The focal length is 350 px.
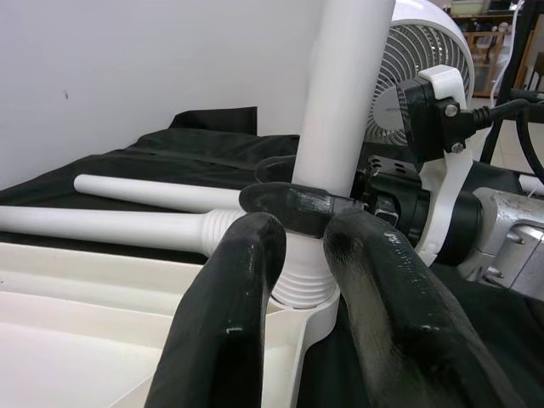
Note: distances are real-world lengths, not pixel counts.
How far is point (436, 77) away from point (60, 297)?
30.3 cm

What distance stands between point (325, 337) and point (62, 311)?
0.20 m

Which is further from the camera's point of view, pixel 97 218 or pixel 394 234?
pixel 97 218

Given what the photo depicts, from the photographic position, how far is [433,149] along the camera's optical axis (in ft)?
0.59

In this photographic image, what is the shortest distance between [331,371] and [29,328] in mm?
225

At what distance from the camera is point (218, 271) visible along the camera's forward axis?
0.07m

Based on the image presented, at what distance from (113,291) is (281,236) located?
0.23 metres

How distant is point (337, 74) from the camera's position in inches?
6.72

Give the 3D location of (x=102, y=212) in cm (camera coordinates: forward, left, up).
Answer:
(32.8, 16.5, -0.7)

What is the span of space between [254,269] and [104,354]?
22.1cm

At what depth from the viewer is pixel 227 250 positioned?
0.07 meters

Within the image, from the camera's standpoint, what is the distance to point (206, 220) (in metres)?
0.30

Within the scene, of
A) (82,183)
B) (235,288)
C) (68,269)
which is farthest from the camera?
(82,183)

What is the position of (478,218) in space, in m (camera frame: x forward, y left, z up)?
(0.198, -0.117, -0.008)

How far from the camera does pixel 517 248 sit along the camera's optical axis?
19.1cm

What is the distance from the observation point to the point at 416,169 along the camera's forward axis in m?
0.21

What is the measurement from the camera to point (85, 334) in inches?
9.84

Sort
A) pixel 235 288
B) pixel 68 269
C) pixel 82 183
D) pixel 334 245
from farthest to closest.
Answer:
pixel 82 183 → pixel 68 269 → pixel 334 245 → pixel 235 288

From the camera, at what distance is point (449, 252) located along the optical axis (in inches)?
8.02

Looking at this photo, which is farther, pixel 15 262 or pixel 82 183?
pixel 82 183

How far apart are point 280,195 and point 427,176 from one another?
0.09 m

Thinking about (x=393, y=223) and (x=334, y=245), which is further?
(x=393, y=223)

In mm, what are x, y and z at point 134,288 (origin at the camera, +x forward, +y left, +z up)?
(270, 110, -66)
